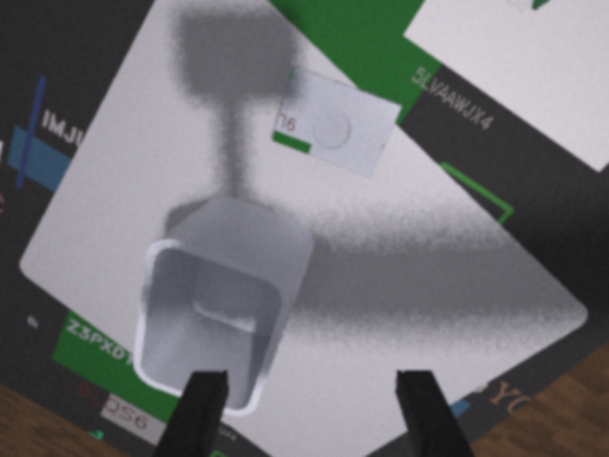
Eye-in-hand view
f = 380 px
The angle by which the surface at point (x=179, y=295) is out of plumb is 0°.
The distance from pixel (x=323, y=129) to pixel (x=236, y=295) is 15.9 cm.
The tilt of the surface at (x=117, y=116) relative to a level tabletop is 0°.
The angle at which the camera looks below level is 66°.
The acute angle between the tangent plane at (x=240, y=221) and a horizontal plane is 90°.
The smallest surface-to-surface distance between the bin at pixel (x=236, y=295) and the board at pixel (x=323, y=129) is 5.3 cm.
